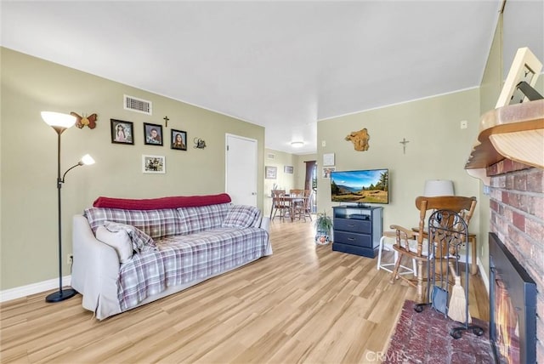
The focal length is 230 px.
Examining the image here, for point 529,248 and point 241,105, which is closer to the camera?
point 529,248

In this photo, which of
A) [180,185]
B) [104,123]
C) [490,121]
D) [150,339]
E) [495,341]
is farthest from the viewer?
[180,185]

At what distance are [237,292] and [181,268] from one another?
2.00 ft

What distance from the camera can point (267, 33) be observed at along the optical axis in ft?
6.43

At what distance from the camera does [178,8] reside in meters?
1.69

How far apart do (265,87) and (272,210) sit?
480cm

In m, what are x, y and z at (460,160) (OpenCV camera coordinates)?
(2.55, -0.29, 3.14)

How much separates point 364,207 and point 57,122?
3800 millimetres

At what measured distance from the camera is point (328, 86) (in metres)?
2.99

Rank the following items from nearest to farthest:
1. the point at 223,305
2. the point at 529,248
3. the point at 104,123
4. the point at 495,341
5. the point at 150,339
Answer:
the point at 529,248 → the point at 495,341 → the point at 150,339 → the point at 223,305 → the point at 104,123

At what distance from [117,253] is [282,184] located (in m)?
6.91

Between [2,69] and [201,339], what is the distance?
3.02 metres

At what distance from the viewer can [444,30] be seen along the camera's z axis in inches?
74.5

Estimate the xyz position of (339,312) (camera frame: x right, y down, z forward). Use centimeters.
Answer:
(56, 109, 193)

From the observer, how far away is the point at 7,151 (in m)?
2.20

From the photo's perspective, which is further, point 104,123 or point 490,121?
point 104,123

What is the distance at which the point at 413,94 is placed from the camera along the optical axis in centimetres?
327

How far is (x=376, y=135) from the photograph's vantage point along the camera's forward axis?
3.83 metres

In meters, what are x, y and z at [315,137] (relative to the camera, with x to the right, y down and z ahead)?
(1.14, -1.16, 6.03)

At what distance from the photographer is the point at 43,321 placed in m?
1.84

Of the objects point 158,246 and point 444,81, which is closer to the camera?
point 158,246

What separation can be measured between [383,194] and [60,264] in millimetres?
3964

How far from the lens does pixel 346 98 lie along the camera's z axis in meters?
3.39
